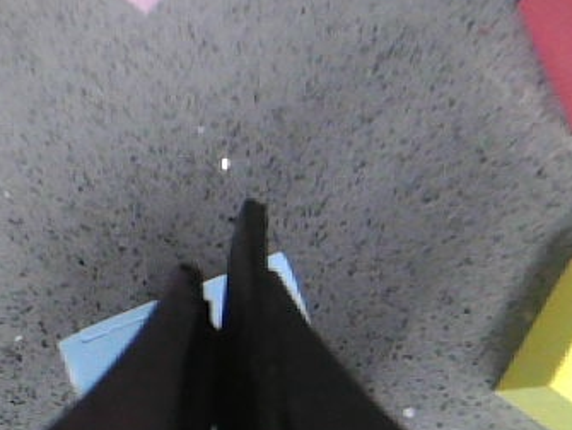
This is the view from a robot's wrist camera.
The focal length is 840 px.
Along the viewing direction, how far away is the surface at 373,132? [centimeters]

around 34.2 cm

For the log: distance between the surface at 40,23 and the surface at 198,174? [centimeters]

around 9.6 cm

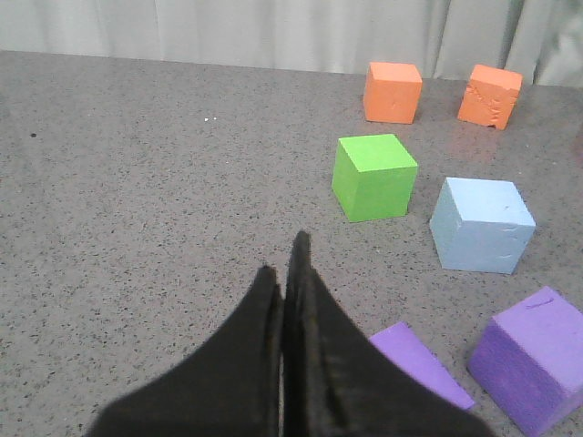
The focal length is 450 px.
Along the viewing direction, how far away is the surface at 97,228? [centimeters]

around 41.5 cm

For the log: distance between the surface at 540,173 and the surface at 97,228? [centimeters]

around 48.8 cm

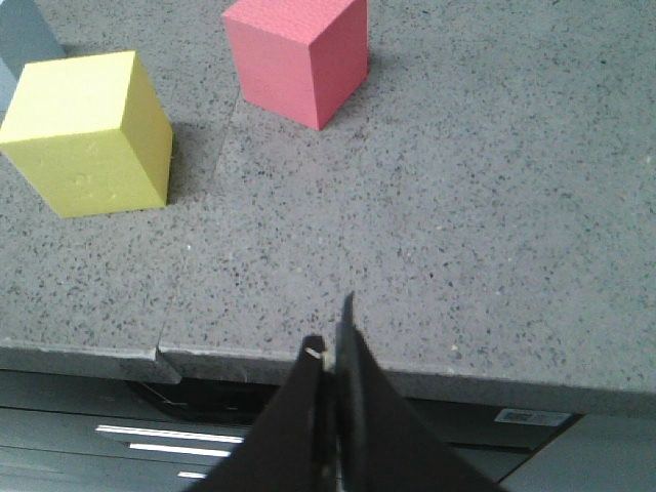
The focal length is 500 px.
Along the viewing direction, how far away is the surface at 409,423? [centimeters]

around 7.6 cm

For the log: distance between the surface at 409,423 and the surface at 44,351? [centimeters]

around 22.6 cm

